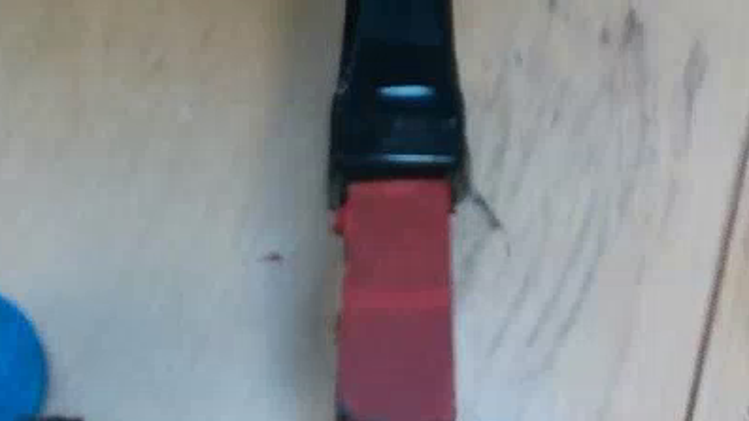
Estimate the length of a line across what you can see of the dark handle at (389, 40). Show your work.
Physical size ≈ 2.1 cm
Endpoints: (344, 40), (453, 40)
Size in pixels = 453 - 344 = 109 px
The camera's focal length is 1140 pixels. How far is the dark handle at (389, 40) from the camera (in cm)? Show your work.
Distance = focal length * physical size / size in pixels = 1140 * 2.1 / 109 = 22.0 cm
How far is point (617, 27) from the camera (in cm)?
35.9
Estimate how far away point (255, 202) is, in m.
0.327
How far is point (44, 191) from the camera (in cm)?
32.4
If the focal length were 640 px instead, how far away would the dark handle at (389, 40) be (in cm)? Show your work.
Distance = focal length * physical size / size in pixels = 640 * 2.1 / 109 = 12.3 cm
